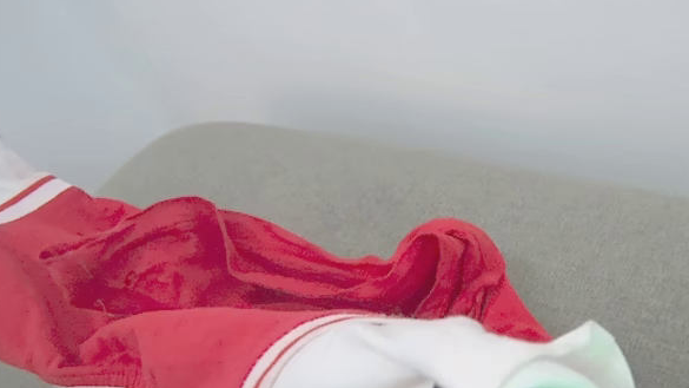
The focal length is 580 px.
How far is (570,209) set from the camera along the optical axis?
1.473 feet

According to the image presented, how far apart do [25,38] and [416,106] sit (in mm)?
626

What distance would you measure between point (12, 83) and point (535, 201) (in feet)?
2.778

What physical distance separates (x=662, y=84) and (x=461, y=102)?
0.737 feet

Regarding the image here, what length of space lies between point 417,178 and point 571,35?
193 millimetres

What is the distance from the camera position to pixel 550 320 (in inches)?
14.60

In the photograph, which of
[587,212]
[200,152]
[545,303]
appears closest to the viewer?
[545,303]

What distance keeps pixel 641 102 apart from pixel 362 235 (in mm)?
294

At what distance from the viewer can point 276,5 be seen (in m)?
0.727

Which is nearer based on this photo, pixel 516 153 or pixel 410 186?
pixel 410 186

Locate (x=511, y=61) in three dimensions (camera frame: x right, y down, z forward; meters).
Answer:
(0.167, -0.133, 0.587)

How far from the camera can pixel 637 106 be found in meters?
0.535

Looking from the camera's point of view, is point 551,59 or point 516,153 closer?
point 551,59

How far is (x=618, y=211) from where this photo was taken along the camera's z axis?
432mm

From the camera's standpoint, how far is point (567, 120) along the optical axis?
1.959 feet

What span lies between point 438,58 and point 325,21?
14.0 centimetres

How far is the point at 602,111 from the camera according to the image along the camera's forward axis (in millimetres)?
563

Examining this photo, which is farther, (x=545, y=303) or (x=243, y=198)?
(x=243, y=198)

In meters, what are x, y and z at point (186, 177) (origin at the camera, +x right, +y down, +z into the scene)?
(-0.164, -0.015, 0.687)

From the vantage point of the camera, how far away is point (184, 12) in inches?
33.19

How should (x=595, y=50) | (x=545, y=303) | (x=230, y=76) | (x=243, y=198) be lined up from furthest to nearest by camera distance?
(x=230, y=76) → (x=243, y=198) → (x=595, y=50) → (x=545, y=303)

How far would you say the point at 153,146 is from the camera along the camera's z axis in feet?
2.544

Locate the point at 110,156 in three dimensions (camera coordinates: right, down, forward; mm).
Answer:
(-393, -59, 1129)
